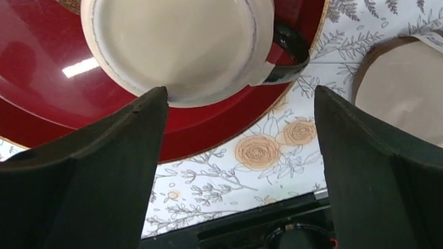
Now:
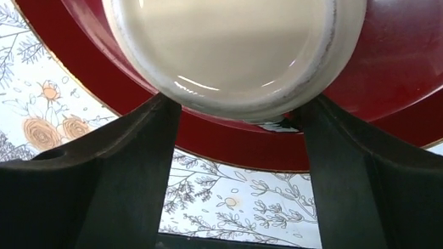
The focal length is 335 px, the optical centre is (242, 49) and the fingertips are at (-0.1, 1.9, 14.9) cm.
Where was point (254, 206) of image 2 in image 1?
[192, 192]
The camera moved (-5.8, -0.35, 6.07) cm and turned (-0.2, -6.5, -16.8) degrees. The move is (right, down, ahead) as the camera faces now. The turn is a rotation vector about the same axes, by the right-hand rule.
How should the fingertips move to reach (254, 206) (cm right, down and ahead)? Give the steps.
In image 1: (192, 192)
Lens distortion: small
With the camera's turn undone = (192, 192) rotated by (0.2, 6.5, 16.8) degrees = (192, 174)
Disparity in x = 192 − 254 = -62 px
Pixels from centre = 192 − 242 = -50 px
Depth = (focal length × move right − pixels from centre × move ahead) ÷ disparity = (335 × (-5.8) − (-50) × 6.07) ÷ (-62) = (-1943 − (-303.5)) ÷ (-62) = -1639.5 ÷ (-62) = 26.4 cm
Right of the camera = (x − centre x) × depth ÷ focal length = (254 − 242) × 26.4 ÷ 335 = 0.9 cm
Down from the camera = (y − centre y) × depth ÷ focal length = (206 − 49) × 26.4 ÷ 335 = 12.4 cm
From the fingertips = (right, down, depth) − fingertips = (0.9, 12.4, 26.4) − (-0.1, 1.9, 14.9) = (1.0, 10.5, 11.5) cm
Between the fingers? no
